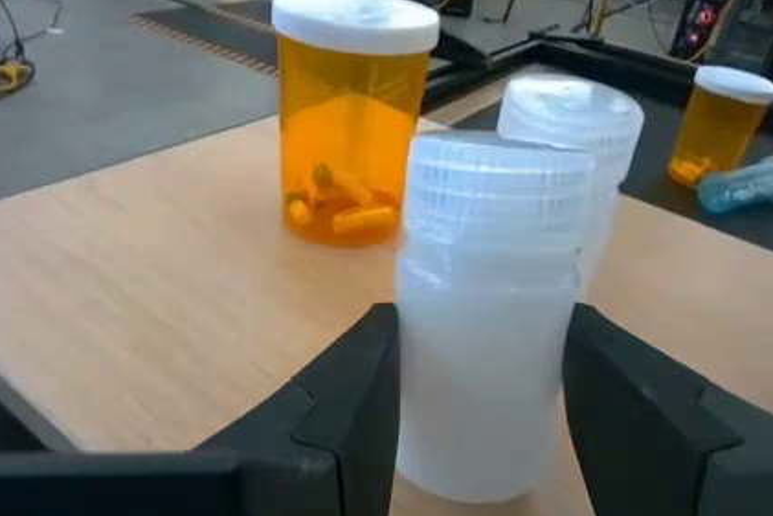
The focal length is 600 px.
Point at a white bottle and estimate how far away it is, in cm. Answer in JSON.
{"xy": [498, 191], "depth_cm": 9.0}
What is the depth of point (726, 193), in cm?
33.6
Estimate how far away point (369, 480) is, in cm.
7.5
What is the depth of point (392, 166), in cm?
17.4
